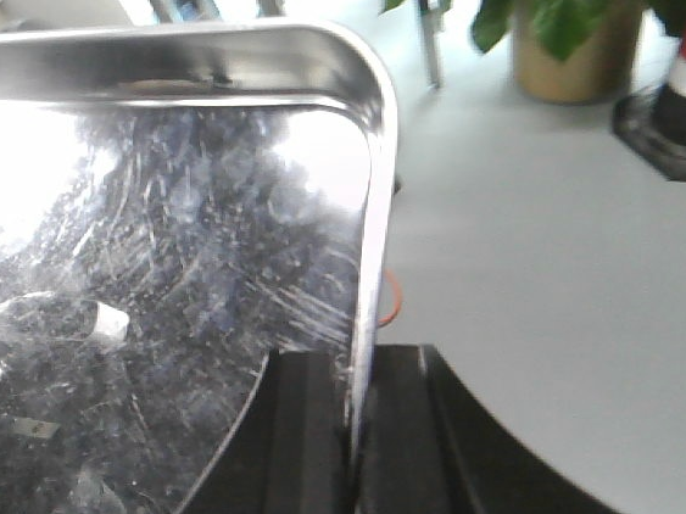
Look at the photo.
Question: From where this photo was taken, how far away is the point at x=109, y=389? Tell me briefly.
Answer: The distance between the lens and the point at x=109, y=389 is 21.6 centimeters.

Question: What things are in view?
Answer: shiny metal tray, black gripper, grey floor, tan pot, green leaves

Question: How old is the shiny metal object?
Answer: can't tell from the photo

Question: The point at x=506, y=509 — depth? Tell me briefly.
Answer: From the viewpoint of this photo, the point at x=506, y=509 is 7.8 centimeters away.

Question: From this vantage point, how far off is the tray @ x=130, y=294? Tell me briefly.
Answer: The z-distance from the camera to the tray @ x=130, y=294 is 22.9 centimeters.

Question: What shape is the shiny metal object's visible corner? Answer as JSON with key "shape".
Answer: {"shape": "rounded"}

